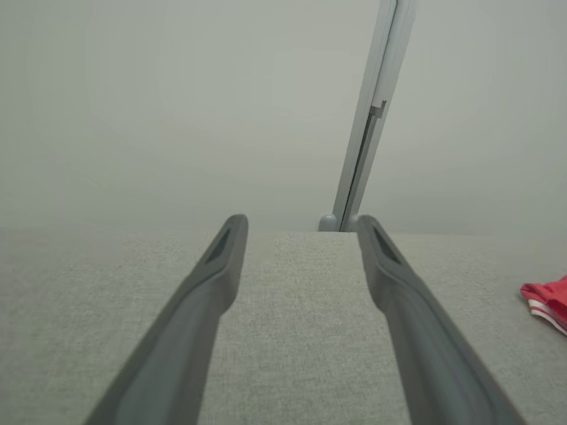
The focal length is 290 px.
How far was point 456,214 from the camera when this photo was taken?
697mm

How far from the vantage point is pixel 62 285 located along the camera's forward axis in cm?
23.5

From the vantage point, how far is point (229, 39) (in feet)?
1.56

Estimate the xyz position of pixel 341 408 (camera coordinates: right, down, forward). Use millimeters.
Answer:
(33, 111, 162)

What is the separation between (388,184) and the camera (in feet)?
2.09

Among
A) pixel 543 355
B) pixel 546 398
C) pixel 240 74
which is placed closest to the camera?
pixel 546 398

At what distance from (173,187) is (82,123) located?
0.18m

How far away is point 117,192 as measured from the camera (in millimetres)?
579

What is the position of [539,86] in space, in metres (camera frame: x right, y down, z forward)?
(0.551, -0.273, 0.552)

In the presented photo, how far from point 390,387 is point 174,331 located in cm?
16.2

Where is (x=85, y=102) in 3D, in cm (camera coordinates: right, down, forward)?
(-32.8, -18.4, 49.9)

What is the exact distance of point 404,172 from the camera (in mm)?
626

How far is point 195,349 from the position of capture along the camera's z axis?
6.7cm

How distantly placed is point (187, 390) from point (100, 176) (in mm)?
600

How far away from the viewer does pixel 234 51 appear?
0.48 m

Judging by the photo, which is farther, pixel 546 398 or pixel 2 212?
pixel 2 212

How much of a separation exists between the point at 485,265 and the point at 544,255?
0.14 m

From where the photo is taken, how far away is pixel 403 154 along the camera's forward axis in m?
0.61

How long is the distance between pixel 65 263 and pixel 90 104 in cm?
35.5

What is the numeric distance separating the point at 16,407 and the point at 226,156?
1.524 ft

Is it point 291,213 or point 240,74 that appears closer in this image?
point 240,74

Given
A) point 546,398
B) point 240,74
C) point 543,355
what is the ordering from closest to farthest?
point 546,398 → point 543,355 → point 240,74
